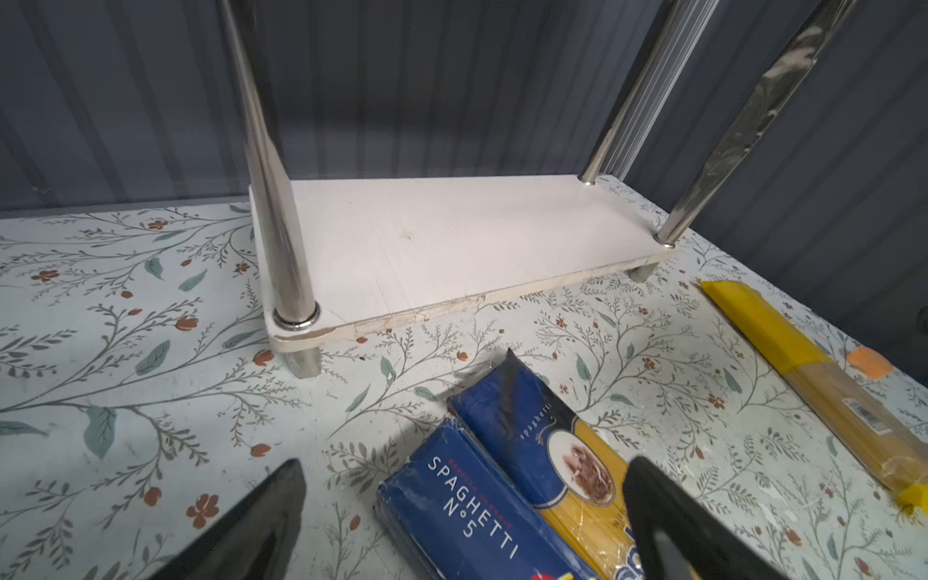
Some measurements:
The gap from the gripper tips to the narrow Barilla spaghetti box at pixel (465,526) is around 122 mm.
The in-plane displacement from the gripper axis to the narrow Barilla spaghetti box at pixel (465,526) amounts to 2 mm to the right and 112 mm down.
